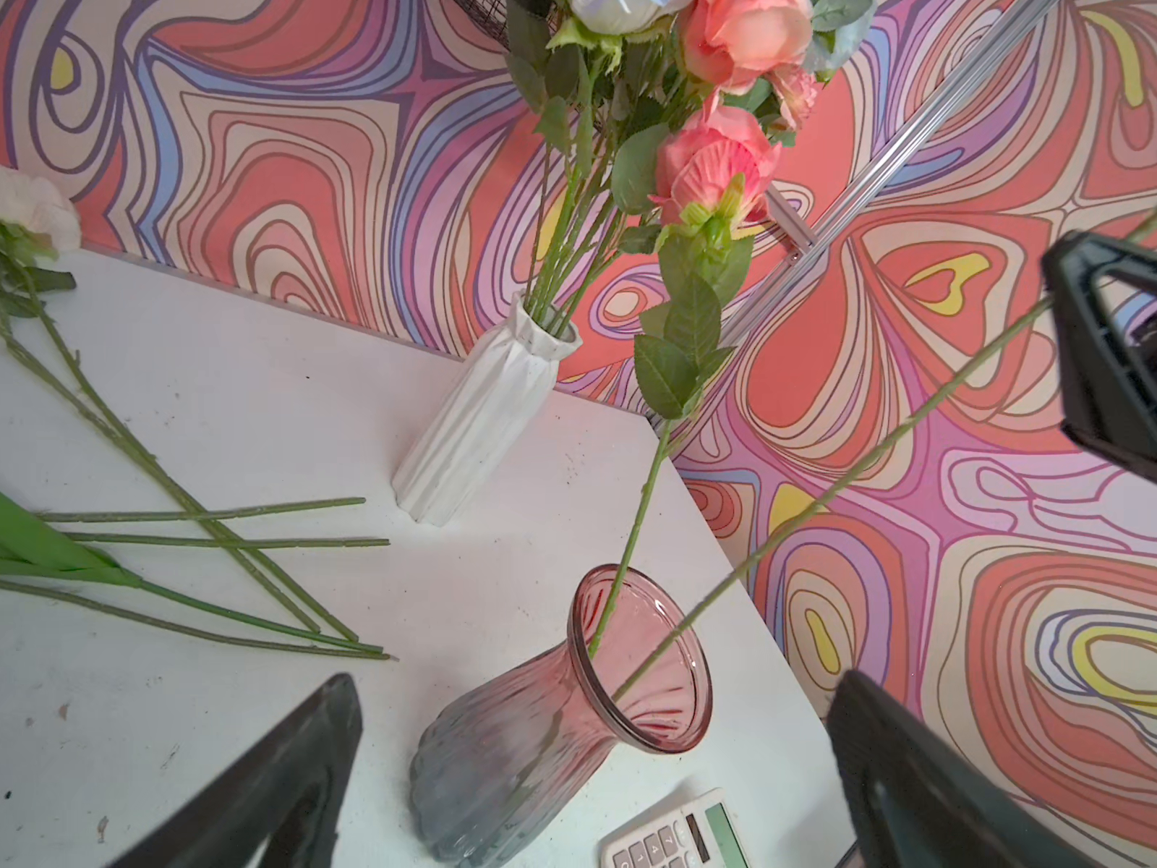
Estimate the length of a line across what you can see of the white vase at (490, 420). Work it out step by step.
True size ≈ 7.1 cm
Opposite edges: (449, 394), (517, 437)
Size in the image = √((517 - 449)² + (437 - 394)²) = 80 px
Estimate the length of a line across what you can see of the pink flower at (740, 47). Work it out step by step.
True size ≈ 6.6 cm
Opposite edges: (683, 47), (808, 47)
Size in the image = 808 - 683 = 125 px
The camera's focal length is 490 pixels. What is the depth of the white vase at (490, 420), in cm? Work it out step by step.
Depth = focal length · true size / size in the image = 490 · 7.1 / 80 = 43.5 cm
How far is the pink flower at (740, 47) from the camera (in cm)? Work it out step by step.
Depth = focal length · true size / size in the image = 490 · 6.6 / 125 = 25.9 cm
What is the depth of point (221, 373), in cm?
46.8
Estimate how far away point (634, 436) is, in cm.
95.3
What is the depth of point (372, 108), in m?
0.522
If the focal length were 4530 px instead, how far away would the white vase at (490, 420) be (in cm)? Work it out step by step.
Depth = focal length · true size / size in the image = 4530 · 7.1 / 80 = 402.0 cm
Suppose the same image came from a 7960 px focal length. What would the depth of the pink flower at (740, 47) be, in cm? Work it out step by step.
Depth = focal length · true size / size in the image = 7960 · 6.6 / 125 = 420.3 cm
